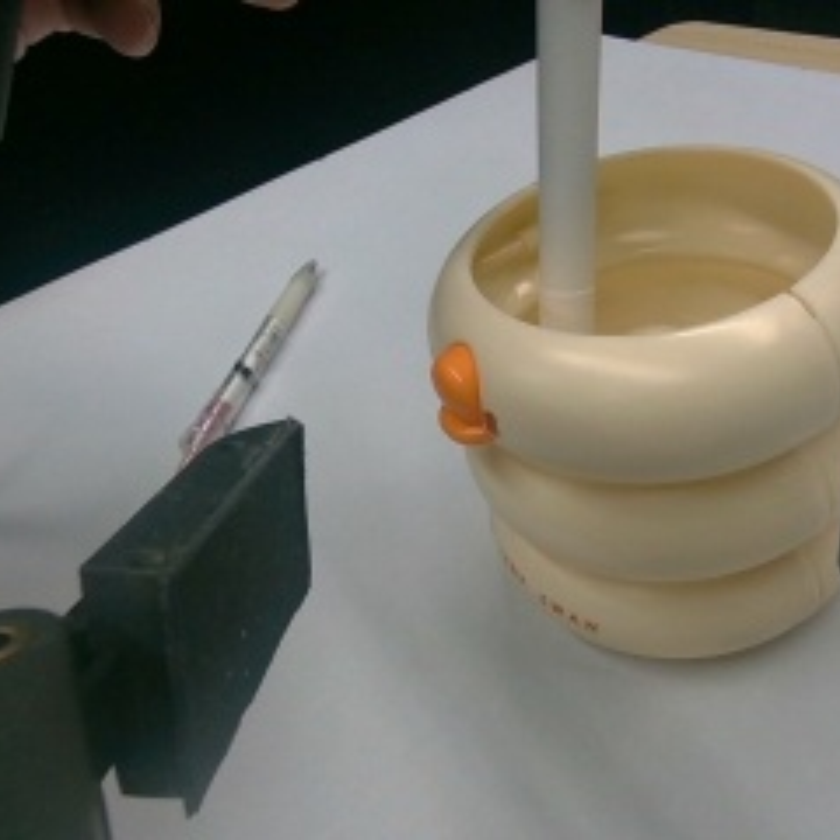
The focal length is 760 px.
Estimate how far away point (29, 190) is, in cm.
100.5
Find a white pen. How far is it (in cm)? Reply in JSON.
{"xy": [225, 411], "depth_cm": 30.8}
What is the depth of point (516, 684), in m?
0.198
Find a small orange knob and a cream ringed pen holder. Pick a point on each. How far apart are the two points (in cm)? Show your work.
Small orange knob: pixel (467, 425), depth ≈ 15.4 cm
Cream ringed pen holder: pixel (652, 432), depth ≈ 13.5 cm
Offset across the image ≈ 3.4 cm
Depth offset = 15.4 − 13.5 = 1.9 cm
Straight-line distance = √(offset across the image² + depth offset²) = √(3.4² + 1.9²) = 3.9 cm
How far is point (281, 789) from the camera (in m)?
0.191
